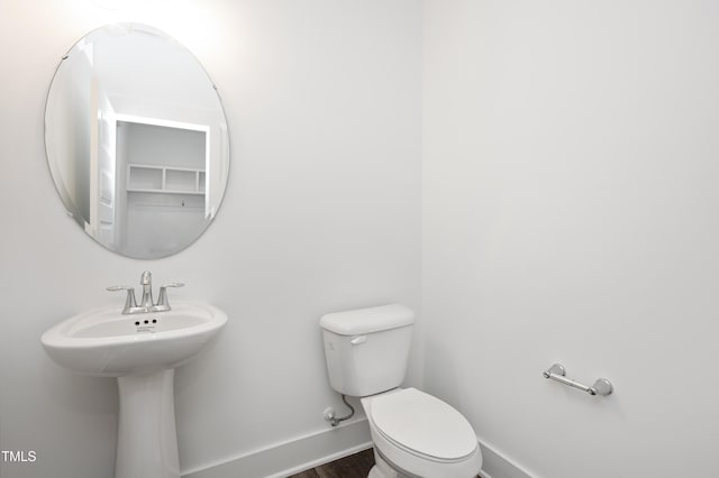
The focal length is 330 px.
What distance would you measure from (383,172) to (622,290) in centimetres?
113

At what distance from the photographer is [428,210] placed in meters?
1.85

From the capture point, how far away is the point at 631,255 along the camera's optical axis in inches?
40.3

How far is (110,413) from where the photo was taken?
1228 mm

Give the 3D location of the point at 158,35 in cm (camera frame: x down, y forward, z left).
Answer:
(-78, 128, 77)

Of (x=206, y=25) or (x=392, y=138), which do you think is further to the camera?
(x=392, y=138)

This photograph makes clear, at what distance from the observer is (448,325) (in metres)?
1.72

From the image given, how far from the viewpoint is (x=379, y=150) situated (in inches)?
69.0

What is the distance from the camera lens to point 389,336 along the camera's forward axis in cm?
153

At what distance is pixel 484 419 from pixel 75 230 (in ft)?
5.99

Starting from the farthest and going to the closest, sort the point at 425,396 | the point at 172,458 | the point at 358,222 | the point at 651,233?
the point at 358,222 > the point at 425,396 > the point at 172,458 > the point at 651,233

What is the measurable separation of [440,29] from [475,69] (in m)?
0.39

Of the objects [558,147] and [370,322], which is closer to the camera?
[558,147]

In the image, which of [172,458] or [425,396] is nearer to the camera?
[172,458]

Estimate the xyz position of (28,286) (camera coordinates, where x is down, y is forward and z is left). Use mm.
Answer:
(162, 1130, 1125)

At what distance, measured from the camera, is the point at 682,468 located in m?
0.93

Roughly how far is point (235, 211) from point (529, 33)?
1.41 meters

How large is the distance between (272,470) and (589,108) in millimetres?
1937

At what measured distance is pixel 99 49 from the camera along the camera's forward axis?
3.94 feet

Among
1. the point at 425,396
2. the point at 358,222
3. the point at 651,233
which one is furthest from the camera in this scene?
the point at 358,222

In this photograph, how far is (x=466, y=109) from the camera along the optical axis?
1.61 metres

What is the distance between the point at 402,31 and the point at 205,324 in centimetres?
175

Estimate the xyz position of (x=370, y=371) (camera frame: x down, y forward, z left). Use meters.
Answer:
(0.59, 1.48, -0.05)
